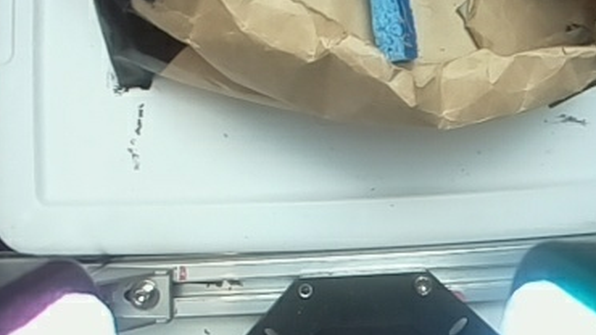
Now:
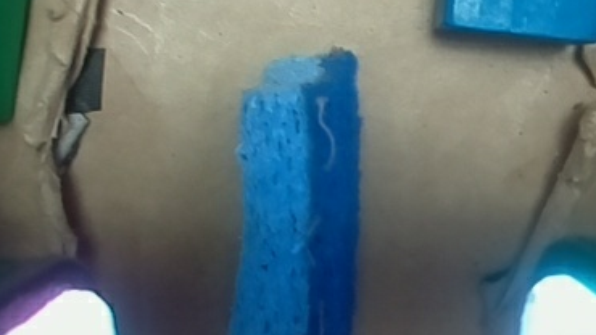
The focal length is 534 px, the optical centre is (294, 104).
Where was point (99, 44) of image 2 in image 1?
out of view
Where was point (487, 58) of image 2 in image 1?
out of view
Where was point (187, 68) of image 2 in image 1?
out of view
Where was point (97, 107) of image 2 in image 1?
out of view
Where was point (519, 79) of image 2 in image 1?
out of view
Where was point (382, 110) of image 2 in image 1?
out of view
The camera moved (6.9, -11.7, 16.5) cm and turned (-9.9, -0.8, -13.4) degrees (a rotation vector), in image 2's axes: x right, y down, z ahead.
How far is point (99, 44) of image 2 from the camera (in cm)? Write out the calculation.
Match in image 1: out of view, so can't triangulate
Depth ≈ 11.1 cm
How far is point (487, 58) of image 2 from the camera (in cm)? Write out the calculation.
Match in image 1: out of view, so can't triangulate
Depth ≈ 11.0 cm
